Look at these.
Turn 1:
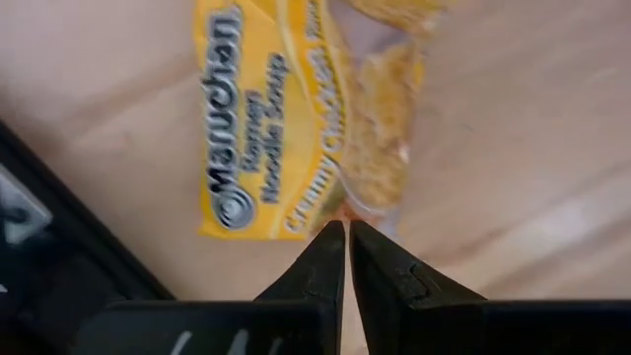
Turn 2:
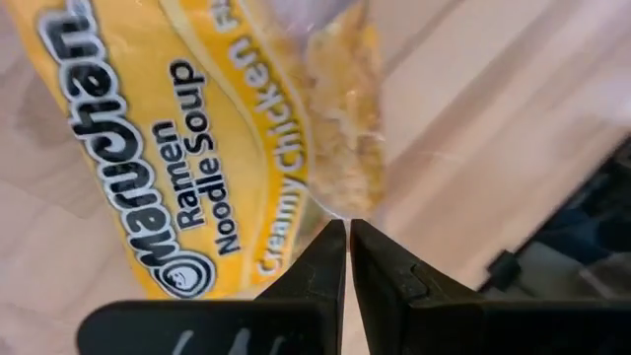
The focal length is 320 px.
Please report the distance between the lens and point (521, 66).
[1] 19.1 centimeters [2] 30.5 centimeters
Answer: [1] 19.1 centimeters
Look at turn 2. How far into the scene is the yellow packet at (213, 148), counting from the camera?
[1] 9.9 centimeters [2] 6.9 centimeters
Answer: [1] 9.9 centimeters
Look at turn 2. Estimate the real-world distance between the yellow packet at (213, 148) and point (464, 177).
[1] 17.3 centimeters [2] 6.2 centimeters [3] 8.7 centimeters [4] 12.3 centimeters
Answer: [1] 17.3 centimeters
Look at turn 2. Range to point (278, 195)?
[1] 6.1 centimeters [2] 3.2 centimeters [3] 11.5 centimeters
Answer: [3] 11.5 centimeters
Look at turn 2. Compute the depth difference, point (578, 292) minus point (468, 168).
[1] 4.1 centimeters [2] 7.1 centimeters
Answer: [2] 7.1 centimeters
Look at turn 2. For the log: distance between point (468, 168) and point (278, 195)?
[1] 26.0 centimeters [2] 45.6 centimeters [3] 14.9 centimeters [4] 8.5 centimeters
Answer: [3] 14.9 centimeters
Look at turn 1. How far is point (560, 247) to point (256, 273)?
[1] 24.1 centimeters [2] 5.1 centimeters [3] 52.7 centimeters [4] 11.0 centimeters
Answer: [1] 24.1 centimeters
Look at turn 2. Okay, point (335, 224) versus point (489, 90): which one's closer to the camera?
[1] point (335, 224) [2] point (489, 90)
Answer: [1] point (335, 224)
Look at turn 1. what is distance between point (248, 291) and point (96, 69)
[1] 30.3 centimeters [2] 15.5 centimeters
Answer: [2] 15.5 centimeters
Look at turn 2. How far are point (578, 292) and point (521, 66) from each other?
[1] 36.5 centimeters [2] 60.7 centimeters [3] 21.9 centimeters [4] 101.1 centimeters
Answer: [3] 21.9 centimeters
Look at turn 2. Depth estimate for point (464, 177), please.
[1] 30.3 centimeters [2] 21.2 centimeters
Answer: [2] 21.2 centimeters
